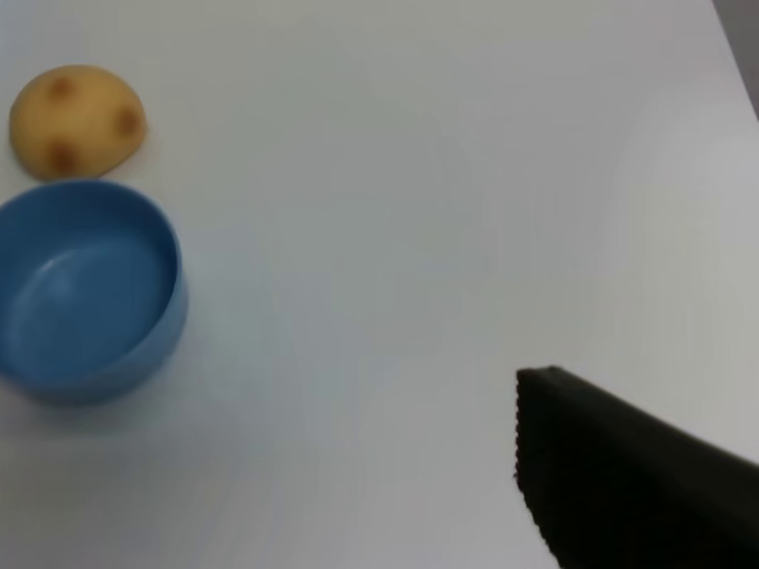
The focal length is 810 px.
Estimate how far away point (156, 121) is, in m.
0.51
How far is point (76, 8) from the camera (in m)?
0.55
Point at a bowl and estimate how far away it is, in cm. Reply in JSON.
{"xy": [67, 287], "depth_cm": 44.9}
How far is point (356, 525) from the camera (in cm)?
38.9
